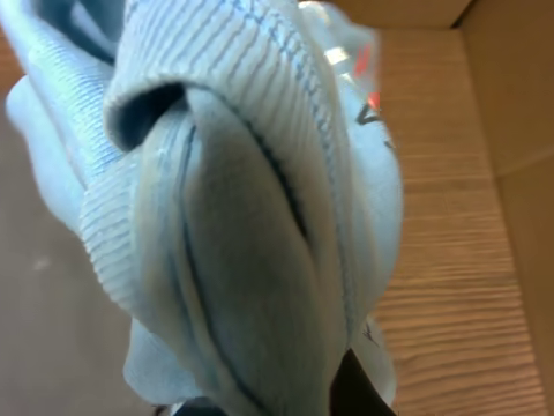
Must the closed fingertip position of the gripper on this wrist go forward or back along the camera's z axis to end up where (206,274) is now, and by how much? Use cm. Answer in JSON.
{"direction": "back", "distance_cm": 3.3}

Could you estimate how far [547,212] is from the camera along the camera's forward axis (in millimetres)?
281

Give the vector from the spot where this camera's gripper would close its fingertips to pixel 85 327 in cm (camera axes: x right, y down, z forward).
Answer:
(-14.0, 5.2, 17.7)

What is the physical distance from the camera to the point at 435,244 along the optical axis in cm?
31.9

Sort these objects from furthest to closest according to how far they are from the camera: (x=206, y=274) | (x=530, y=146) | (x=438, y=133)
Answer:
(x=438, y=133) > (x=530, y=146) > (x=206, y=274)

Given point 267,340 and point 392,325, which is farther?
point 392,325

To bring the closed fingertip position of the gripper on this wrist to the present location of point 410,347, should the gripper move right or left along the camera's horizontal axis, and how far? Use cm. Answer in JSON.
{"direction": "right", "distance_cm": 10.5}

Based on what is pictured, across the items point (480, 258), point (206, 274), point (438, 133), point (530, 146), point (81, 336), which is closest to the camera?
point (206, 274)

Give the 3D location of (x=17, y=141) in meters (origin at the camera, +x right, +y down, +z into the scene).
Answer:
(-0.210, -0.054, 0.305)

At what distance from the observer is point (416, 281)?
31.0 centimetres

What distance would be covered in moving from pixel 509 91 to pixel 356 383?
1.090ft

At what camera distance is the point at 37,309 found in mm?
275

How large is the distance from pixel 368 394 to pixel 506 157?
326 mm

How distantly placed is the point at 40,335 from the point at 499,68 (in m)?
0.424

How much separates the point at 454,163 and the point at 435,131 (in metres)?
0.035

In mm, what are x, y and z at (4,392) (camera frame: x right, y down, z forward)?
(-189, 128, 261)

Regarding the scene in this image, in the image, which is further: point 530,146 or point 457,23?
point 457,23

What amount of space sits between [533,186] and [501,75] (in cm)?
10.1

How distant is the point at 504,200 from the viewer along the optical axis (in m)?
0.323

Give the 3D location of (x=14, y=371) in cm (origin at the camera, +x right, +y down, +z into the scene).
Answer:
(-18.4, 11.5, 26.4)

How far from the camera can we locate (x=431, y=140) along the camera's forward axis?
343mm

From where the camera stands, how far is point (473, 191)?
13.11 inches

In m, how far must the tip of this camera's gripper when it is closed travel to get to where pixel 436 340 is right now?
0.252

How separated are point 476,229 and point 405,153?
91 millimetres

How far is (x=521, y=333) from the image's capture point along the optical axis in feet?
1.004

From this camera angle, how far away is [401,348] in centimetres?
29.5
